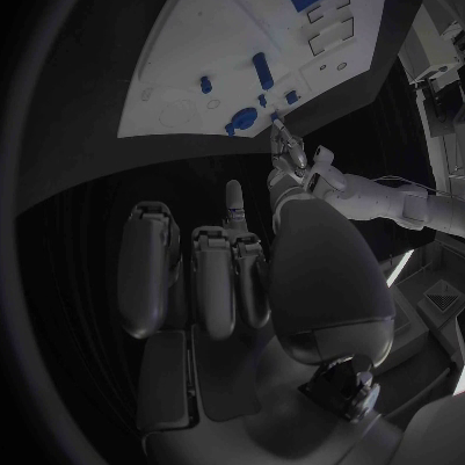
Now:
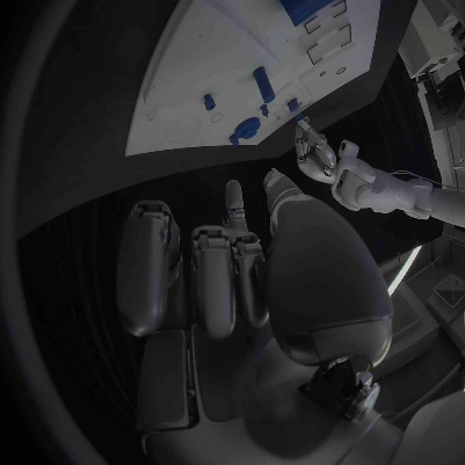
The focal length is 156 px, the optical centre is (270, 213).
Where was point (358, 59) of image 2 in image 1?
[360, 56]
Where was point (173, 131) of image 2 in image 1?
[167, 115]
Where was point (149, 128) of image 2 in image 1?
[142, 109]
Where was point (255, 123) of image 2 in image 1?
[252, 113]
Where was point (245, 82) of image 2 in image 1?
[243, 68]
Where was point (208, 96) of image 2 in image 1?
[204, 79]
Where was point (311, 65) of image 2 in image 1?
[312, 57]
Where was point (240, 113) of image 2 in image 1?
[237, 101]
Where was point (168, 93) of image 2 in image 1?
[164, 71]
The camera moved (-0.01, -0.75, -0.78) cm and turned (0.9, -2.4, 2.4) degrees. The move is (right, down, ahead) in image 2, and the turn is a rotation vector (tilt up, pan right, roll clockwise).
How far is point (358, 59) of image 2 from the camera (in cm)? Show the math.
In image 1: (360, 56)
Lens distortion: too large to triangulate
Estimated depth ≈ 23.1 cm
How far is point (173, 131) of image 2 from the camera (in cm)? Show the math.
In image 1: (167, 115)
Lens distortion: too large to triangulate
Estimated depth ≈ 21.5 cm
